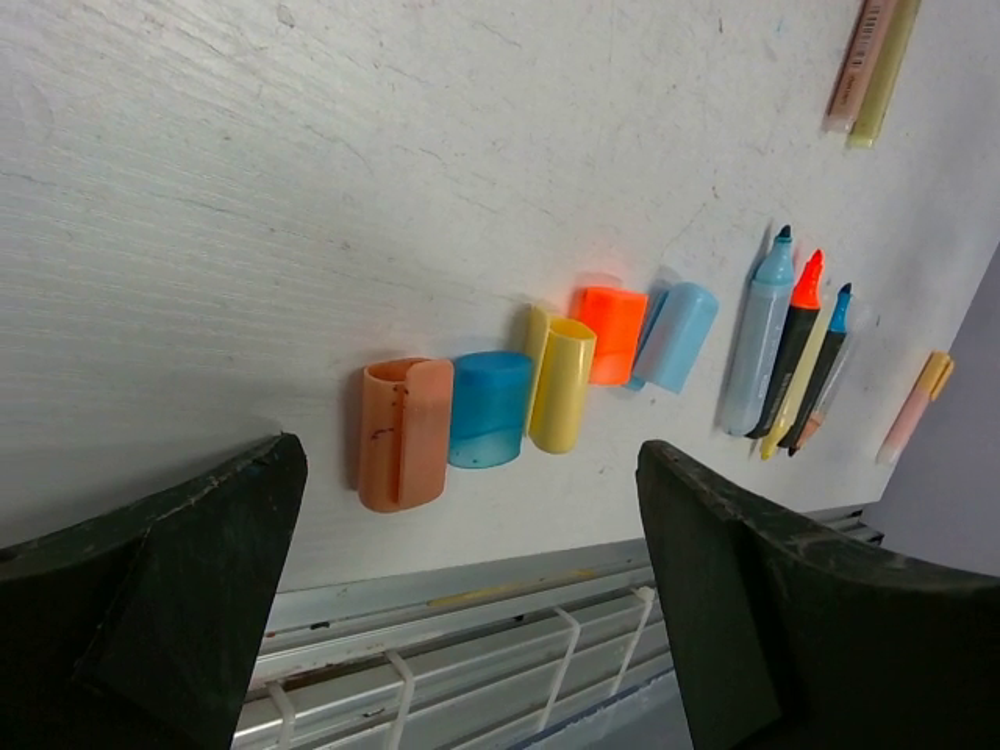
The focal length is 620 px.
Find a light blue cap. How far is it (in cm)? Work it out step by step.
Pixel: (678, 332)
Edge pixels: (655, 383), (699, 286)
Size in pixels = sqrt((699 - 655)^2 + (383 - 286)^2) = 107 px
Real size ≈ 3.9 cm
Depth = focal length * real size / size in pixels = 620 * 3.9 / 107 = 22.6 cm
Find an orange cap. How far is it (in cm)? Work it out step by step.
Pixel: (610, 311)
Edge pixels: (596, 384), (615, 289)
Size in pixels = sqrt((615 - 596)^2 + (384 - 289)^2) = 97 px
Real size ≈ 3.2 cm
Depth = focal length * real size / size in pixels = 620 * 3.2 / 97 = 20.5 cm
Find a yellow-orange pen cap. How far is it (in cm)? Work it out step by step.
Pixel: (939, 367)
Edge pixels: (928, 391), (945, 354)
Size in pixels = sqrt((945 - 928)^2 + (391 - 354)^2) = 41 px
Real size ≈ 3.8 cm
Depth = focal length * real size / size in pixels = 620 * 3.8 / 41 = 57.5 cm
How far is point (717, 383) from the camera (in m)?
0.295
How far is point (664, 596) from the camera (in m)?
0.124
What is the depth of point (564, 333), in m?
0.191
